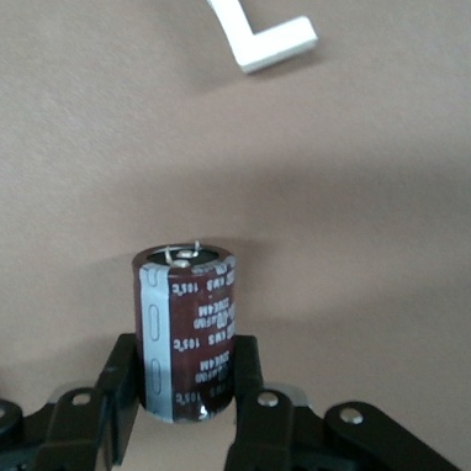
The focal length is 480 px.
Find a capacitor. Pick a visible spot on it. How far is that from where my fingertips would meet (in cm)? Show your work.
Where the fingertips would meet: at (186, 379), depth ≈ 16.4 cm
Capacitor: at (185, 311), depth ≈ 12.7 cm
Forward = object depth - fingertip depth = 12.7 - 16.4 = -3.7 cm
Right of the fingertips ≈ 0.2 cm
Down from the fingertips ≈ -3.2 cm
Straight-line distance = sqrt(forward^2 + right^2 + down^2) = sqrt((-3.7)^2 + 0.2^2 + (-3.2)^2) = 4.9 cm
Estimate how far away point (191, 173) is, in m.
0.172
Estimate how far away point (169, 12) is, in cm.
16.8
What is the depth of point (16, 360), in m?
0.177
